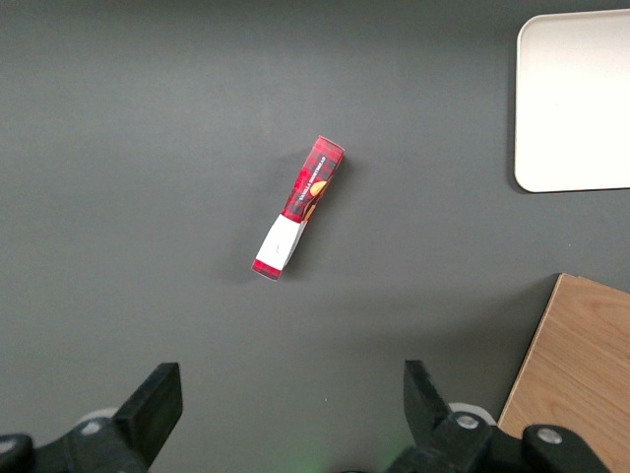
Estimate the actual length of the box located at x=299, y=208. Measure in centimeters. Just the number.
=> 20.8
